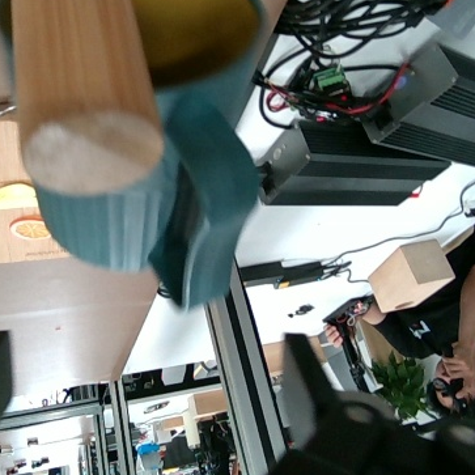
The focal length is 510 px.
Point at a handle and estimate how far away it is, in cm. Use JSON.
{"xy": [193, 254], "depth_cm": 11.8}
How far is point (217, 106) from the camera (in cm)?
12.1
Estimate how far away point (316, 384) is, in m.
0.12
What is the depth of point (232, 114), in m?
0.13
